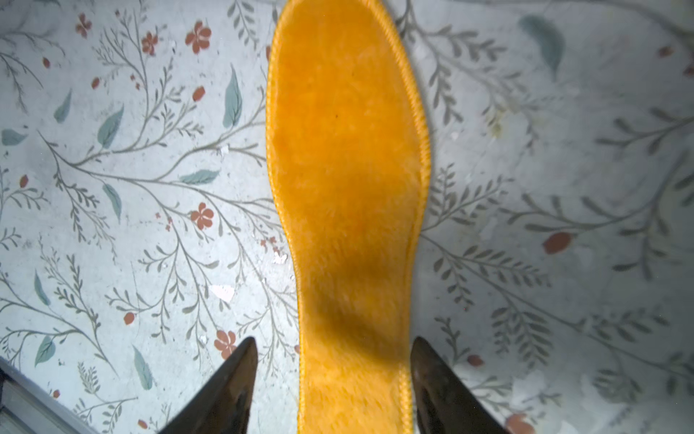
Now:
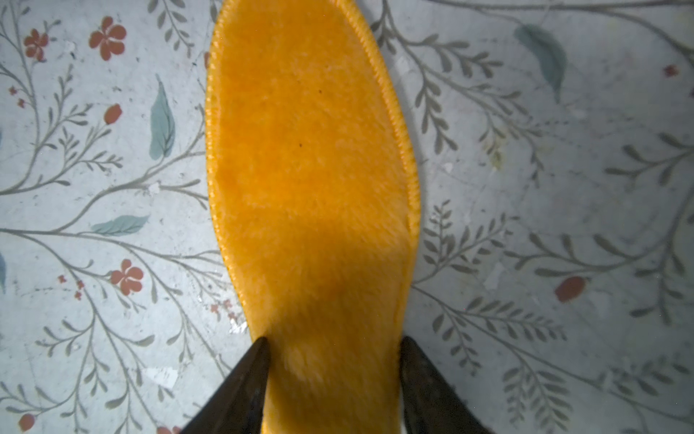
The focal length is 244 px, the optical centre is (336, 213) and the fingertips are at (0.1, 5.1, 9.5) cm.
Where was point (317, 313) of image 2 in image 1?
[345, 246]
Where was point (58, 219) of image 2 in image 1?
[157, 171]
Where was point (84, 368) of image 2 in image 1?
[169, 282]
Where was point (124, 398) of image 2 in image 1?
[195, 307]
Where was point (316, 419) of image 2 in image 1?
[342, 329]
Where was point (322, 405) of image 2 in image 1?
[347, 319]
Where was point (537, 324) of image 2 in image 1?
[525, 272]
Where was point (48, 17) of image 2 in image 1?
[158, 22]
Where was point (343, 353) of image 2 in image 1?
[364, 278]
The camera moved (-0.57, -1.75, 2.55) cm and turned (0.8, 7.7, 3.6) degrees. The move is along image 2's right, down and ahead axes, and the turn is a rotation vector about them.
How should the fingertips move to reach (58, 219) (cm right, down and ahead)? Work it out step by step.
Same point in image 1: (157, 171)
Lens distortion: small
Without the rotation = (157, 171) rotated by (-0.8, -7.7, -3.6) degrees = (99, 183)
Disparity in x = 99 - 58 = 41 px
Pixels from centre = 99 - 336 = -237 px
Depth = (focal length · move right - pixels from centre · move ahead) / disparity = (244 · (-0.57) - (-237) · 2.55) / 41 = (-139.08 - (-604.35)) / 41 = 465.27 / 41 = 11.3 cm
Right of the camera = (x - centre x) · depth / focal length = (58 - 336) · 11.3 / 244 = -12.9 cm
Down from the camera = (y - centre y) · depth / focal length = (219 - 213) · 11.3 / 244 = 0.3 cm
From the fingertips = (right, down, depth) - fingertips = (-12.9, 0.3, 11.3) - (0.1, 5.1, 9.5) = (-13.0, -4.8, 1.8) cm
Between the fingers? no
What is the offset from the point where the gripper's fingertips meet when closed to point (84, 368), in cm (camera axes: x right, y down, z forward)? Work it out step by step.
Same point in image 1: (169, 282)
Lens distortion: small
Without the rotation = (169, 282) rotated by (-0.8, -7.7, -3.6) degrees = (120, 306)
Disparity in y = 306 - 368 = -62 px
Pixels from centre = 306 - 213 = 93 px
Depth = (focal length · move down - pixels from centre · move ahead) / disparity = (244 · (-1.75) - 93 · 2.55) / (-62) = (-427 - 237.15) / (-62) = -664.15 / (-62) = 10.7 cm
Right of the camera ≈ -11.1 cm
Down from the camera ≈ 6.4 cm
From the fingertips = (right, down, depth) - fingertips = (-11.1, 6.4, 10.7) - (0.1, 5.1, 9.5) = (-11.2, 1.3, 1.2) cm
Between the fingers? no
